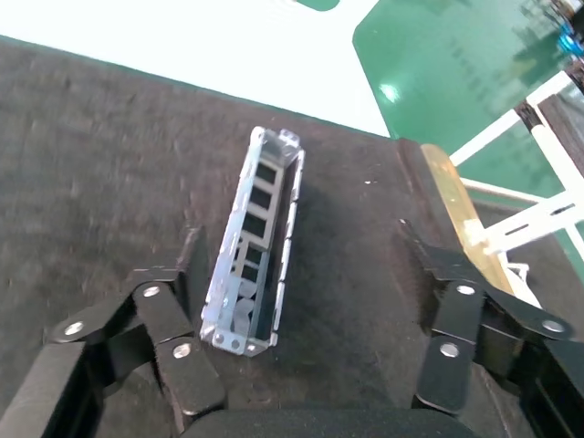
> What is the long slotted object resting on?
The dark, worn surface.
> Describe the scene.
A black two-fingered gripper is open above a dark, worn surface, with a long, narrow, silvery slotted object between its fingers. Behind it are a white panel, a green floor and some white frame pieces at the right.
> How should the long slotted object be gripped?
Gently, across its narrow sides.
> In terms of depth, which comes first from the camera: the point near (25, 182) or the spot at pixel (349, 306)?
point near (25, 182)
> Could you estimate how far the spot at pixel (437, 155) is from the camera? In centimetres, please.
35.3
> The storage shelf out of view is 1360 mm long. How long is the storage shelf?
1360 mm
